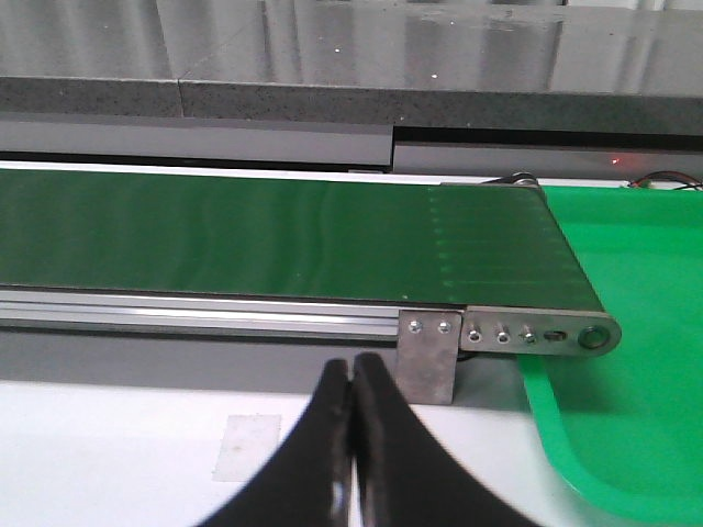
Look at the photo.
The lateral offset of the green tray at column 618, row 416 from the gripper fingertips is 5.9 inches right.
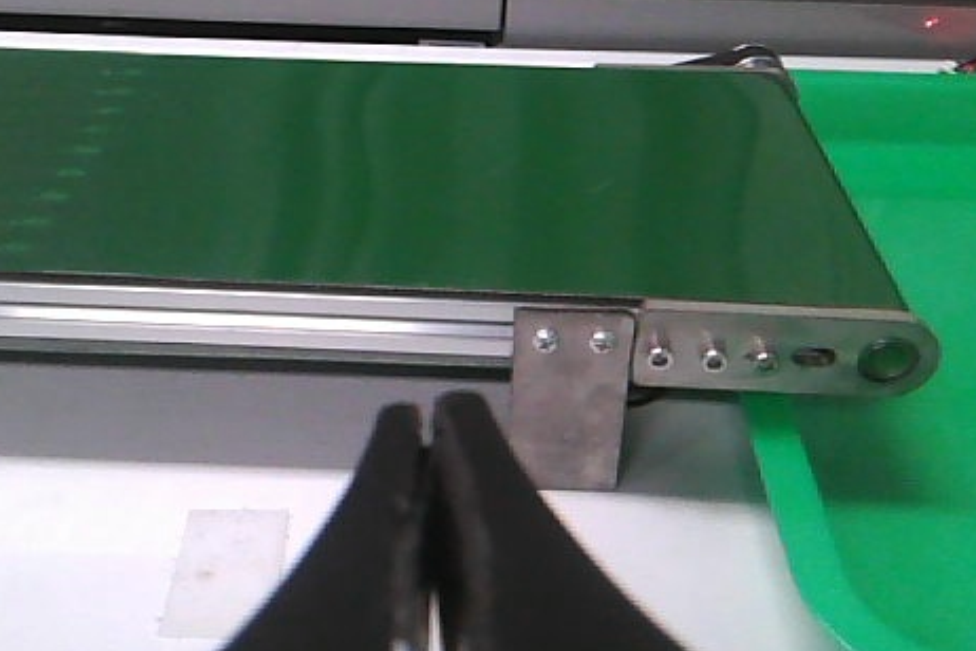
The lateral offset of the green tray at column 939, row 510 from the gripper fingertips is 5.9 inches right.
